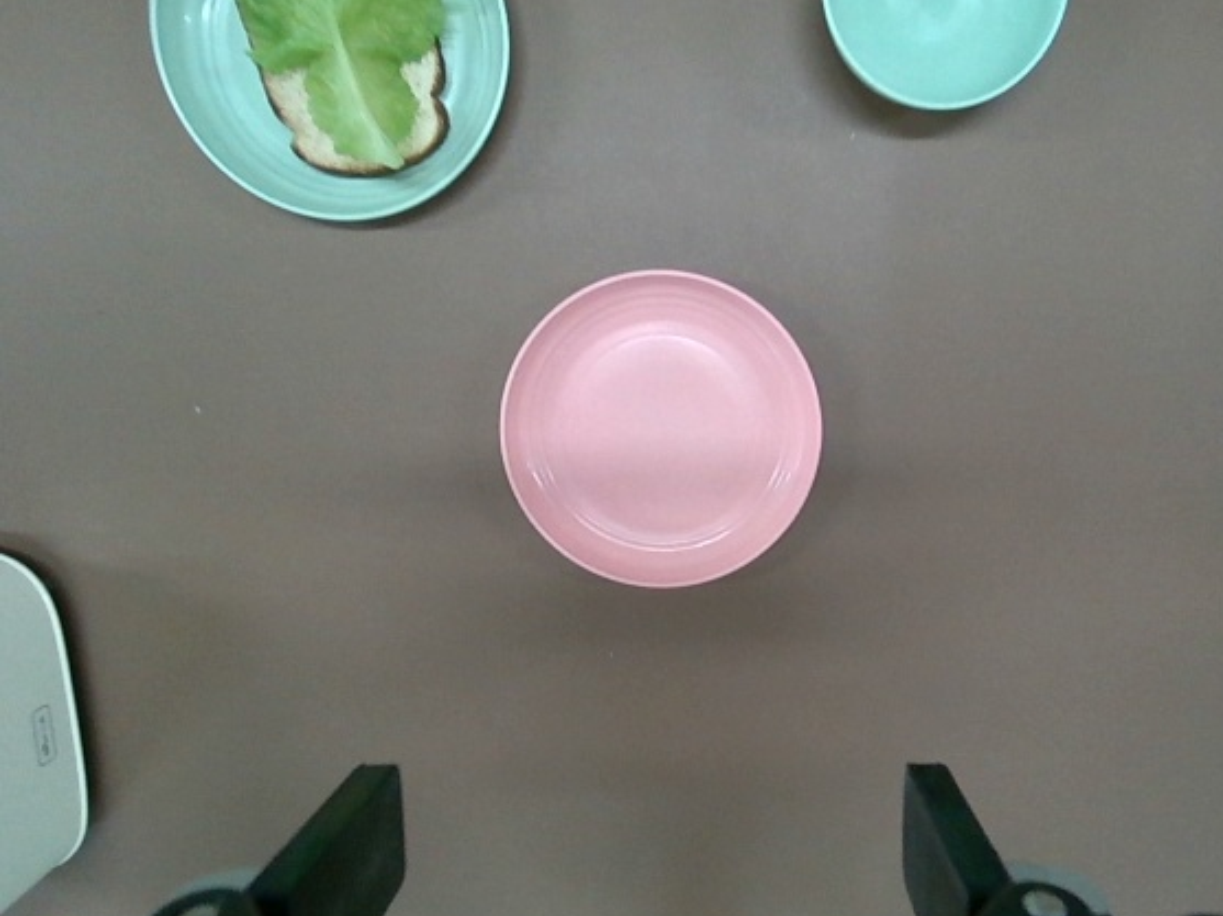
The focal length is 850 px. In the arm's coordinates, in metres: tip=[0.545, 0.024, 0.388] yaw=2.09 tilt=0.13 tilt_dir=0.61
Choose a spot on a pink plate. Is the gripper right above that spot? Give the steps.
Pink plate: pixel (664, 427)
Where the gripper would land: (685, 423)
Offset right in the image ≈ -0.014 m
Offset up in the image ≈ -0.001 m
Image right, in the arm's axes = (cos(yaw), sin(yaw)) = (cos(2.09), sin(2.09)) = (-0.496, 0.868)
Image up, in the arm's axes = (-sin(yaw), cos(yaw)) = (-0.868, -0.496)
Move = offset right × image right + offset up × image up = -0.014 × (-0.496, 0.868) + (-0.001) × (-0.868, -0.496) = (0.008, -0.012) m
Target = tip + move = (0.545, 0.024) + (0.008, -0.012) = (0.553, 0.012) m
Length of the move = √(0.008² + (-0.012)²) = 0.014 m
Lined up (within 0.02 m)? 0.014 < 0.02, so yes
